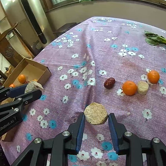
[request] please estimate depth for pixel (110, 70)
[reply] 265mm
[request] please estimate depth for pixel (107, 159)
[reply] 139mm
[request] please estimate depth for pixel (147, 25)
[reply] 381mm
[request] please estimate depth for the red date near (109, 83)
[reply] 223mm
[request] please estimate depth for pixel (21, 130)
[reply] 233mm
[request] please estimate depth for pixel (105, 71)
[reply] 267mm
